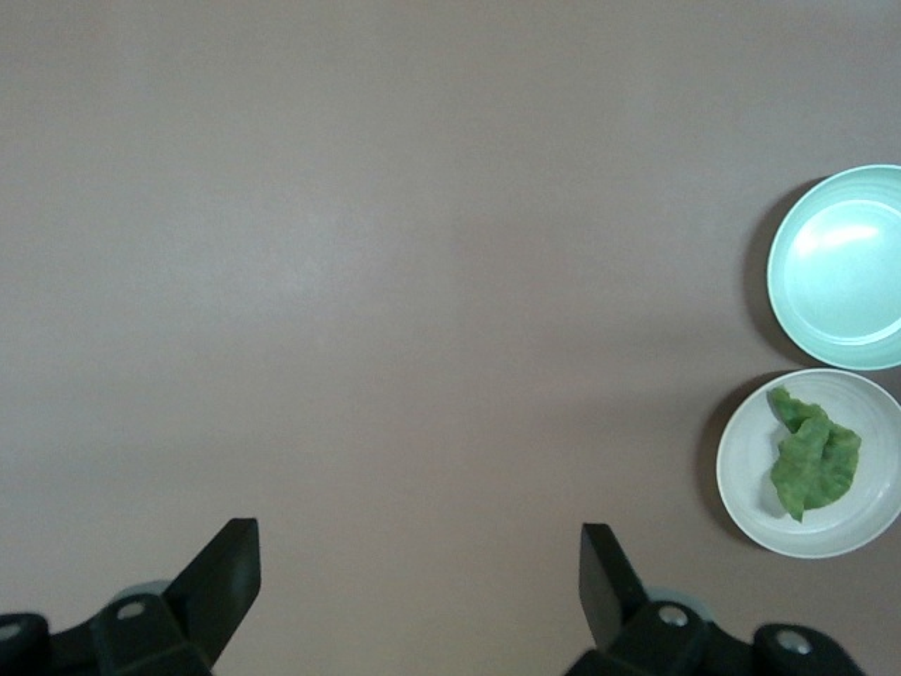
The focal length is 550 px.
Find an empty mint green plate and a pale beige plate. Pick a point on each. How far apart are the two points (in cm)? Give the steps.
Empty mint green plate: pixel (842, 265), depth ≈ 54.5 cm
Pale beige plate: pixel (746, 479), depth ≈ 57.1 cm
Offset across the image ≈ 23.7 cm
Depth offset = 57.1 - 54.5 = 2.6 cm
Straight-line distance = √(offset across the image² + depth offset²) = √(23.7² + 2.6²) = 23.8 cm
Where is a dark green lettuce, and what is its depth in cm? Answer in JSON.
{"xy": [813, 459], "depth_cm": 53.9}
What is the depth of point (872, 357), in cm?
54.2
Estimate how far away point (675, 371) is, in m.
0.569
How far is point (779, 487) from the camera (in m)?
0.553
